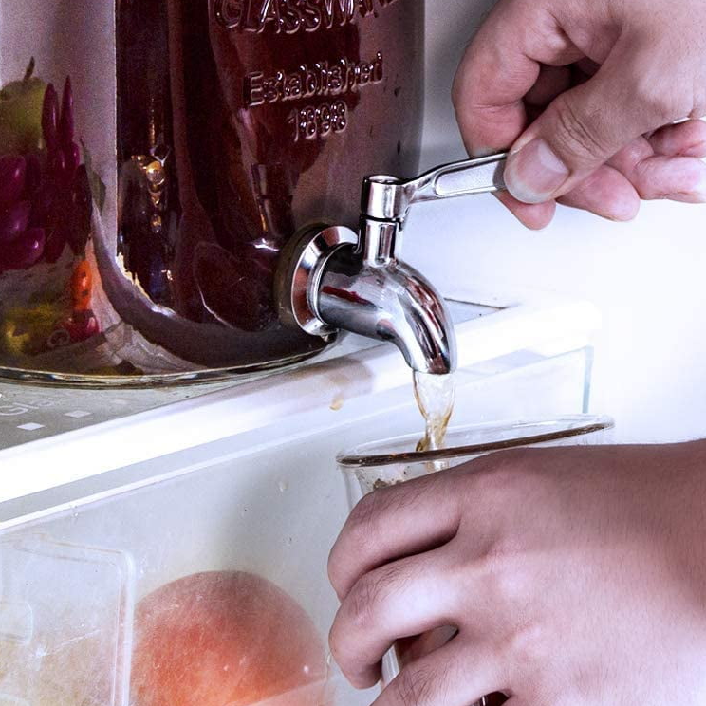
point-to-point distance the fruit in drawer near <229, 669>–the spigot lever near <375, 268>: 5 inches
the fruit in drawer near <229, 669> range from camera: 36 inches
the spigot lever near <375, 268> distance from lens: 36 inches
